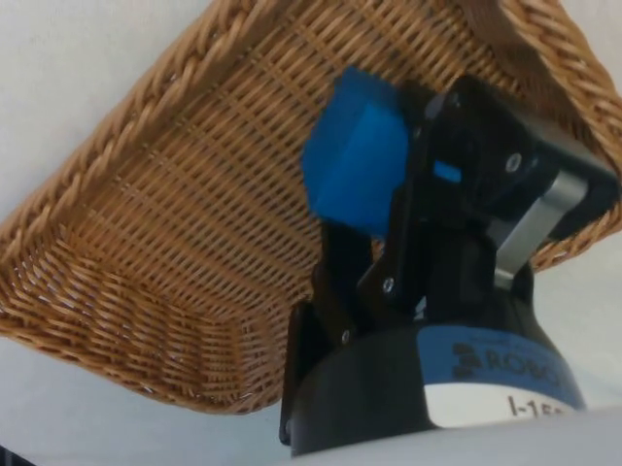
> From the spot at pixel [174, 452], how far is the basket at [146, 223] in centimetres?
roughly 30.4 centimetres
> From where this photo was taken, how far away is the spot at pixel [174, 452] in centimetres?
roughly 54.8 centimetres
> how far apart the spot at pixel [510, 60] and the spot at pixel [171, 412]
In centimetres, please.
roughly 38.8 centimetres
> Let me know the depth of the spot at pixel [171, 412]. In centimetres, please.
roughly 49.8 centimetres
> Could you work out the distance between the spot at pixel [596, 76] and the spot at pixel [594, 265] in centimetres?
roughly 18.7 centimetres
